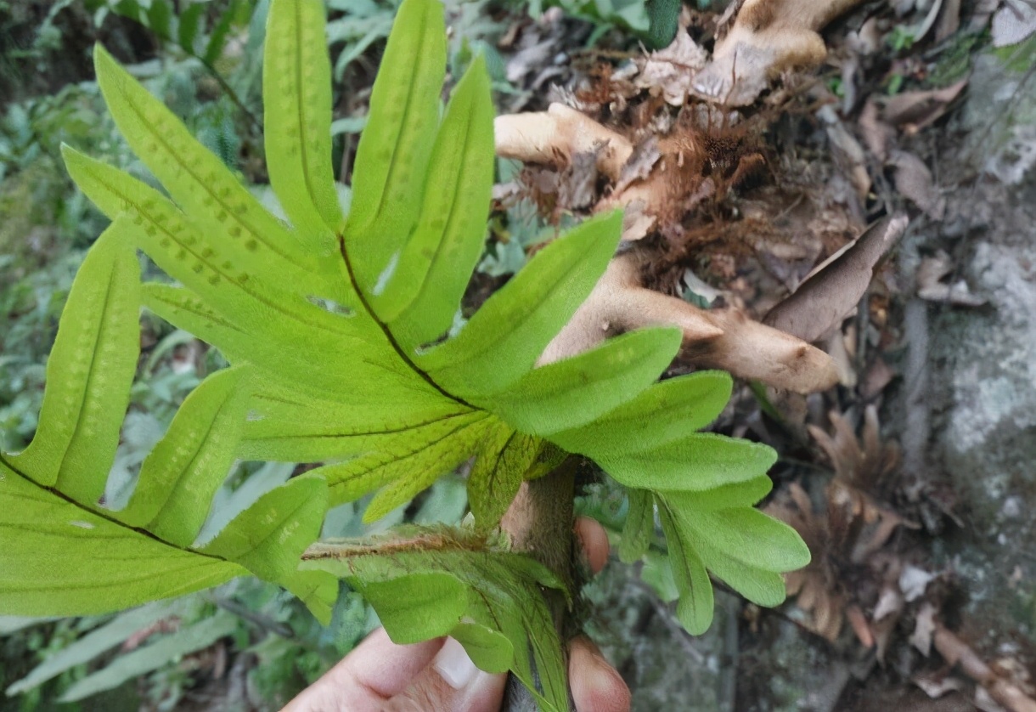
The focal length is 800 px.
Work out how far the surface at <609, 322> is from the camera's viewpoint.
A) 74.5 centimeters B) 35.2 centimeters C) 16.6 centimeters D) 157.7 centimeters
B
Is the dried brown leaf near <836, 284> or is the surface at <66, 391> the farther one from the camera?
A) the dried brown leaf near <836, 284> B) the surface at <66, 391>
A
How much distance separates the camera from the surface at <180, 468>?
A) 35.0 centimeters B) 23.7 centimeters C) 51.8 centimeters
B
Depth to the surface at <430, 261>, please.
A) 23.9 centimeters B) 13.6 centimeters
A
